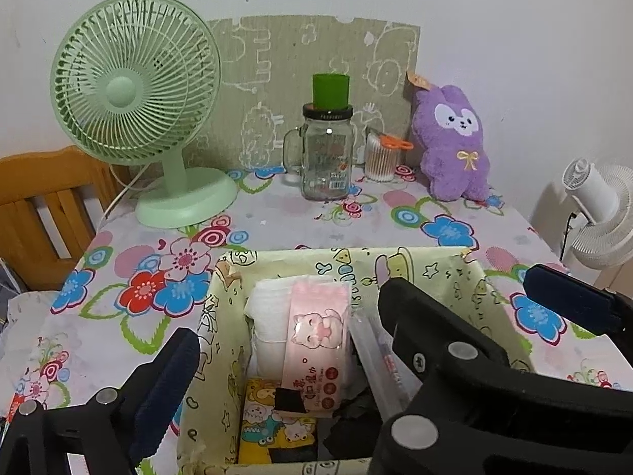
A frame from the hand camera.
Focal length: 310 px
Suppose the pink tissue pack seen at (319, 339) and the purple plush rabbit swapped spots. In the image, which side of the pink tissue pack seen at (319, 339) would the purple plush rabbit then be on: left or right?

left

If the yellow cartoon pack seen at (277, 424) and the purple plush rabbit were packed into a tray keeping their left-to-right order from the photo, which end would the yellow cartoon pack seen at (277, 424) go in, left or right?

left

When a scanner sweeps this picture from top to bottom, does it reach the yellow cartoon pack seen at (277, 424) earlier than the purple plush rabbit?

no

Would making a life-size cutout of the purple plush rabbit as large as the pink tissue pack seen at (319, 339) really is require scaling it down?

yes

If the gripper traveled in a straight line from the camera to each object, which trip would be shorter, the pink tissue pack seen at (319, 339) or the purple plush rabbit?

the pink tissue pack

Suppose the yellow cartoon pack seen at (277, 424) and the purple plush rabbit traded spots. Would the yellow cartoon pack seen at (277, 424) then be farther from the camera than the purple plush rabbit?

yes

